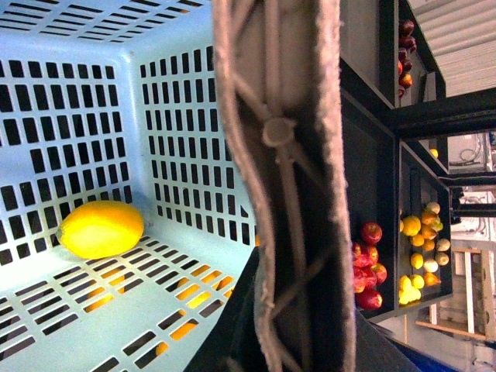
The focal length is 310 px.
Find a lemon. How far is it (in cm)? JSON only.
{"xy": [101, 228], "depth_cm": 28.1}
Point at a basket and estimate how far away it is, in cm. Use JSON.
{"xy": [194, 132], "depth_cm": 28.4}
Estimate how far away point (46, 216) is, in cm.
28.5
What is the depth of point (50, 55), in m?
0.263
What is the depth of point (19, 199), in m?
0.267
